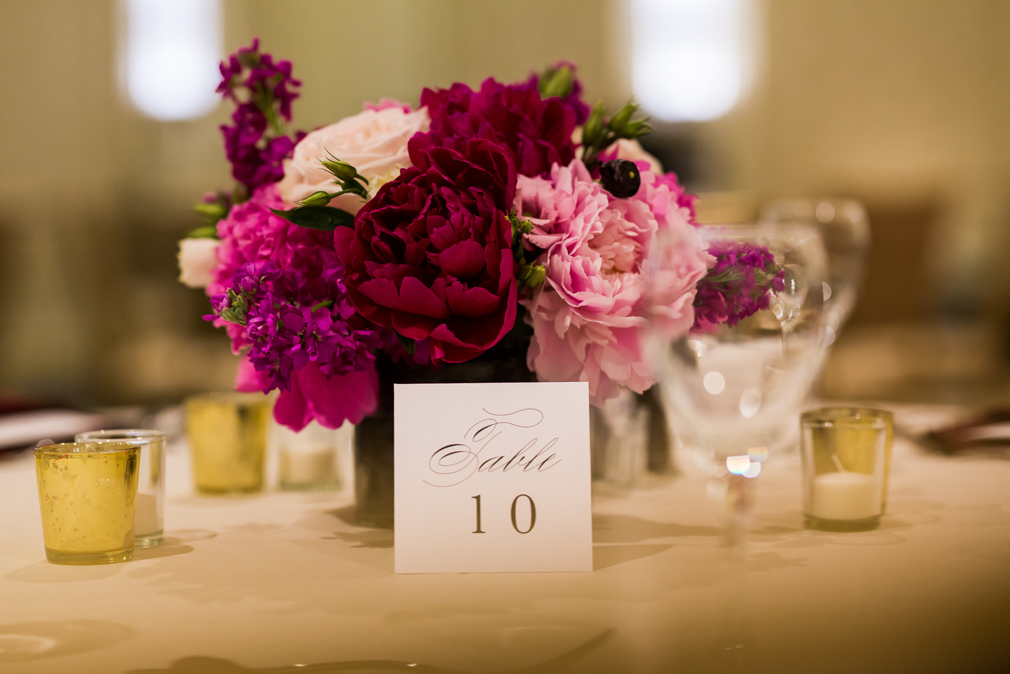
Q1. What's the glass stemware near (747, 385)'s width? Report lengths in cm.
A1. 6.9

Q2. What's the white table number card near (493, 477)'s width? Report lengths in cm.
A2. 9.9

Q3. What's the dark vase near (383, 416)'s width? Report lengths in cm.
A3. 13.1

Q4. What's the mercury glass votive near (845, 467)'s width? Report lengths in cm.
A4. 4.8

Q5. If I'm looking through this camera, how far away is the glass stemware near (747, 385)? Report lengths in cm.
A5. 58.9

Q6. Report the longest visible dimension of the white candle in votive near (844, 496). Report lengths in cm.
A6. 3.8

